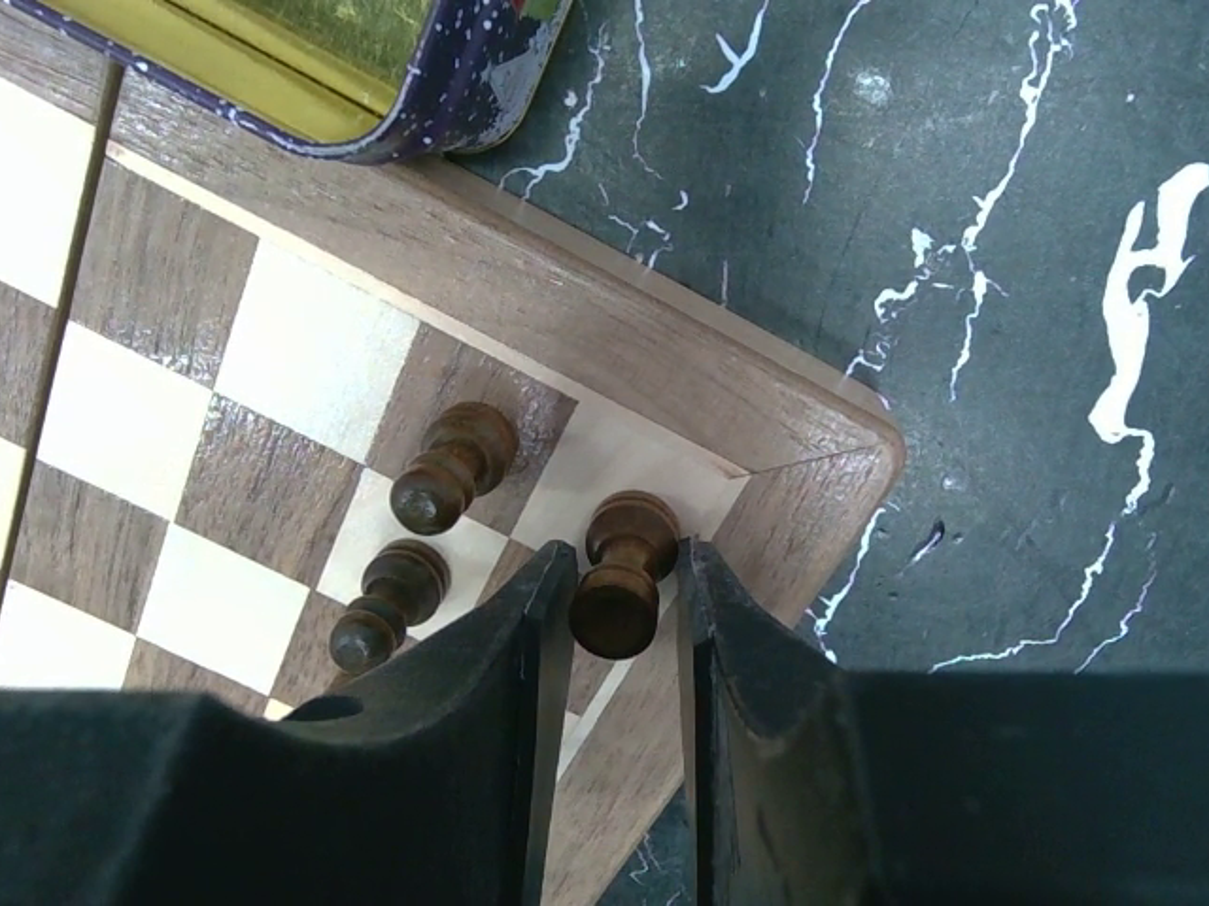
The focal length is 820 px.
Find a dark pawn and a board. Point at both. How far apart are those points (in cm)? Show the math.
Dark pawn: pixel (454, 472), depth ≈ 12.6 cm
Board: pixel (187, 316), depth ≈ 14.2 cm
Offset across the image ≈ 5.8 cm
Depth offset = 14.2 - 12.6 = 1.6 cm
Total distance = sqrt(offset across the image^2 + depth offset^2) = sqrt(5.8^2 + 1.6^2) = 6.0 cm
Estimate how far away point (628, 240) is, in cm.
15.6
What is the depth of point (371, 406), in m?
0.146
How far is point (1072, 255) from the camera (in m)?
0.150
